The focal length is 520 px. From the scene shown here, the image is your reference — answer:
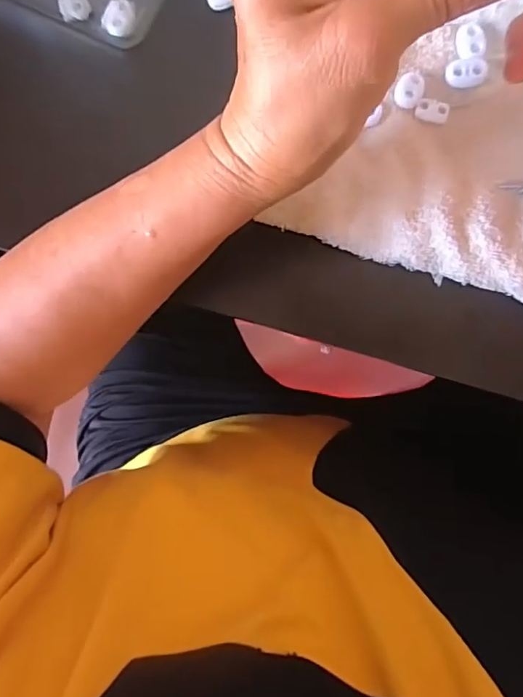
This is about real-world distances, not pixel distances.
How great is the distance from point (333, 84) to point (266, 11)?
32mm

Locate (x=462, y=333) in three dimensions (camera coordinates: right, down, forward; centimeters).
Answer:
(11.8, -0.9, 30.6)

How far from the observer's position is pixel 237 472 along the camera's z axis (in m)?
0.29

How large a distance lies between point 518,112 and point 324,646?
0.963 feet

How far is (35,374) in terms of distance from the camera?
26.8 centimetres

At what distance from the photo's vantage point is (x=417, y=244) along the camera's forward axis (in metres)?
0.29

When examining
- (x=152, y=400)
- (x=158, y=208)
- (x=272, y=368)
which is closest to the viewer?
(x=158, y=208)

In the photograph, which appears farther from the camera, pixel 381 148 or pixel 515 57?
pixel 381 148

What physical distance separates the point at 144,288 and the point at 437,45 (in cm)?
22.3

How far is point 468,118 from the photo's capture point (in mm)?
295

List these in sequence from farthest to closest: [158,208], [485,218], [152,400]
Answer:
[152,400]
[485,218]
[158,208]

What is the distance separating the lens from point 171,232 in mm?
228

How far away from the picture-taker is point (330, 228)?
29.9 cm

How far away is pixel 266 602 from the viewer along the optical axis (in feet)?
0.73

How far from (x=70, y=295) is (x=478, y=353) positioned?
0.751 feet

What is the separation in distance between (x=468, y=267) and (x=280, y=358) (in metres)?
0.41

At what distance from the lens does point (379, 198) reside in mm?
289

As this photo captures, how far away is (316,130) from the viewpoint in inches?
7.51

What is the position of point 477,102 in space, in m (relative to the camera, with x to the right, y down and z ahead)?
(0.124, -0.141, 0.294)

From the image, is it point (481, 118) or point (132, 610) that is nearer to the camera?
point (132, 610)

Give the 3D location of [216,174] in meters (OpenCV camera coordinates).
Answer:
(-0.019, -0.074, 0.216)

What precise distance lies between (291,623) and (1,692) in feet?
0.35

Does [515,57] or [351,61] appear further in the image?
[515,57]
